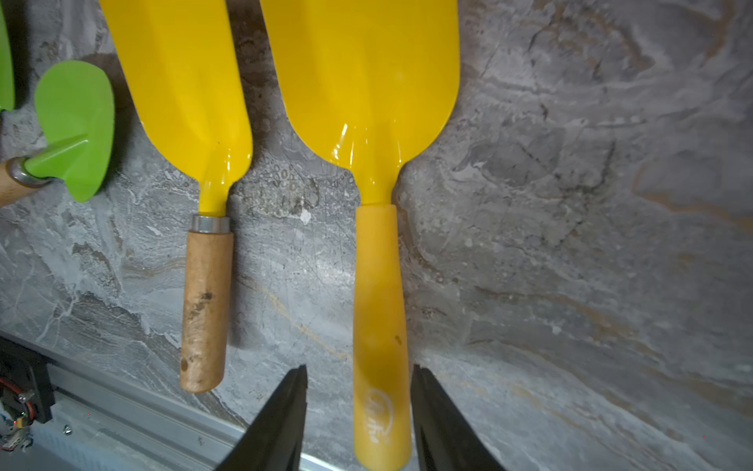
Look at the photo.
- To aim the TCP right at the wooden handle at (210, 247), is that up or down in the image?
A: up B: down
- A
- does the yellow shovel at (173, 40) fall within 8 cm of gripper tips
A: No B: Yes
- A
- Looking at the gripper, is the wooden handle at (210, 247) off to its left or its right?
A: left B: right
- A
- How much reach is still needed along the approach axis to get level with the wooden handle at (210, 247)?
A: 5.5 cm B: 8.2 cm C: 18.1 cm D: 12.1 cm
- A
